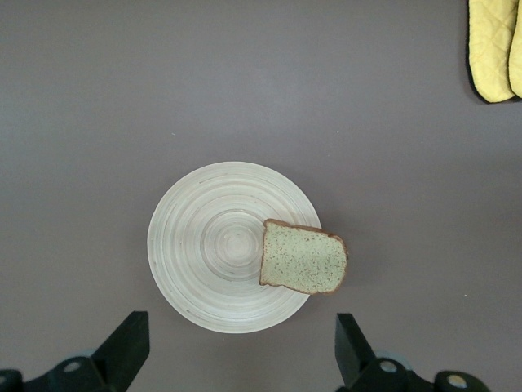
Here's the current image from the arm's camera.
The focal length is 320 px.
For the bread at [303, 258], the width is 5 inches.
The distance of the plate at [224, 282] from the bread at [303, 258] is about 6 inches.
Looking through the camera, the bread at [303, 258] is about 20 inches away.
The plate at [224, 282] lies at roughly 22 inches from the camera.
